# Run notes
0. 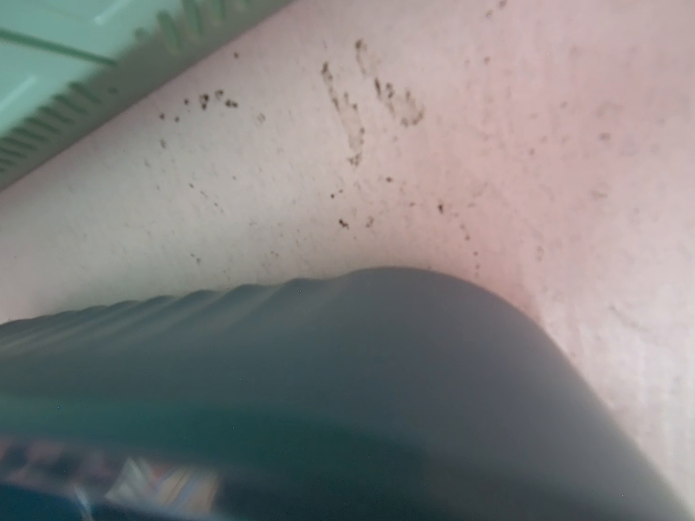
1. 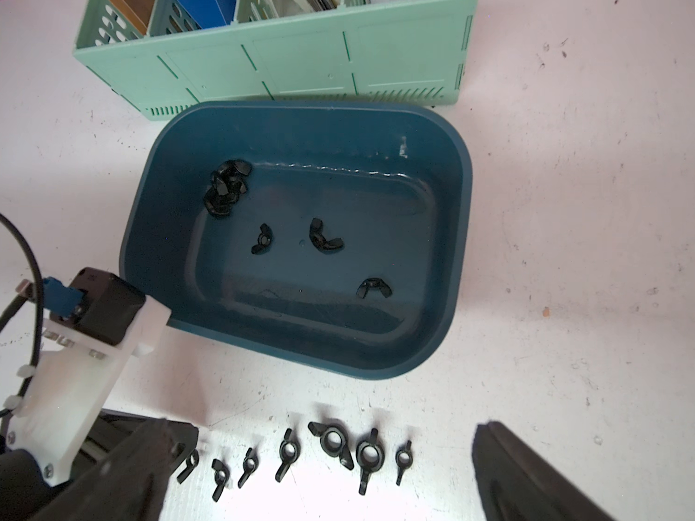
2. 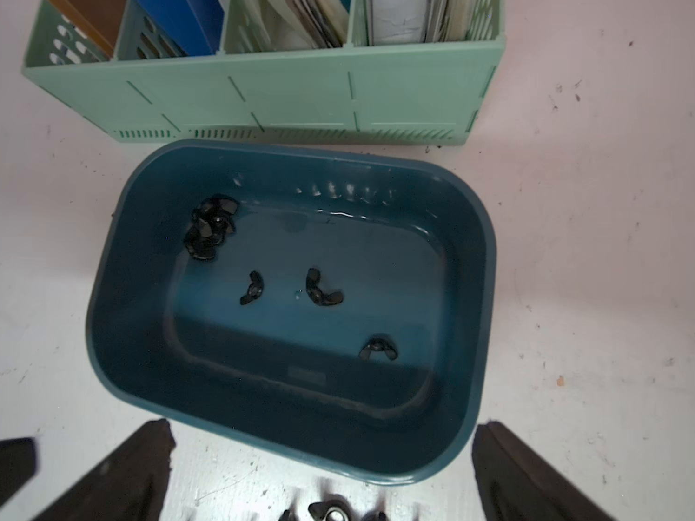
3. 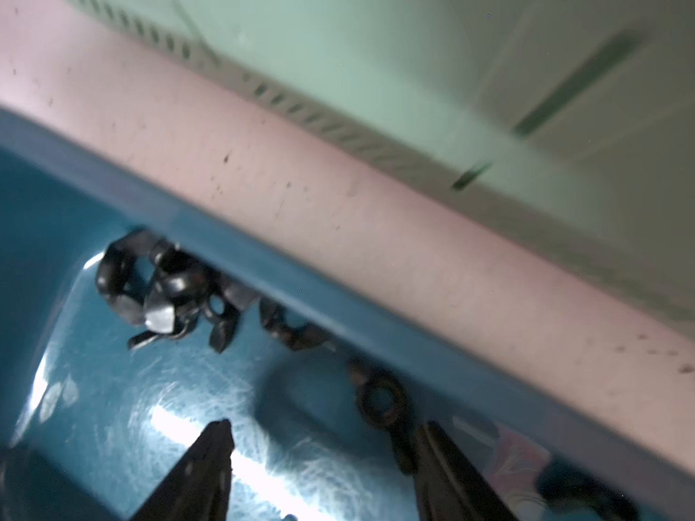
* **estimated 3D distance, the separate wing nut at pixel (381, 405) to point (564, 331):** 6 centimeters
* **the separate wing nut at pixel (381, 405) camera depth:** 11 centimeters
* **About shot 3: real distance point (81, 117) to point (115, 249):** 5 centimeters
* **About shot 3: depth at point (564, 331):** 10 centimeters
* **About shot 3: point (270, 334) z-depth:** 11 centimeters
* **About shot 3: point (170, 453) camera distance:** 11 centimeters
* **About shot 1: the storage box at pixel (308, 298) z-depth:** 26 centimeters
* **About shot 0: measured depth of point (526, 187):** 7 centimeters
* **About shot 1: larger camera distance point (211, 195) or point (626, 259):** point (211, 195)
